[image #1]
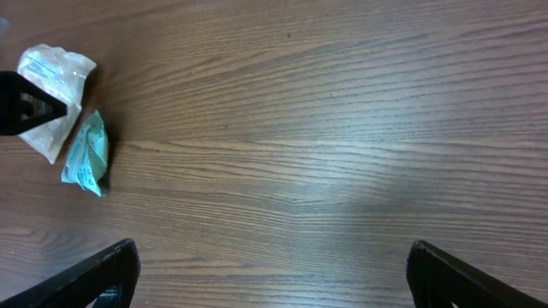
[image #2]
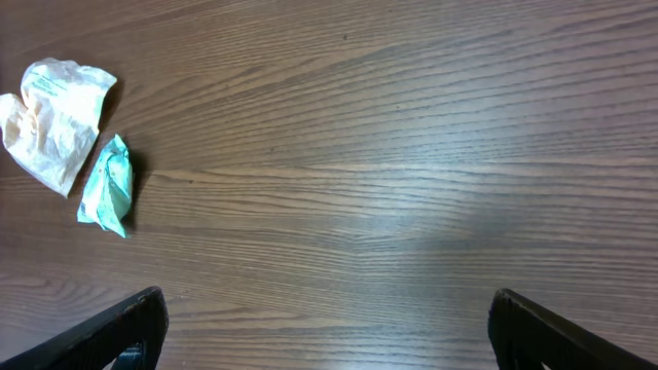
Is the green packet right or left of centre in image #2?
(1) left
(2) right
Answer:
(1)
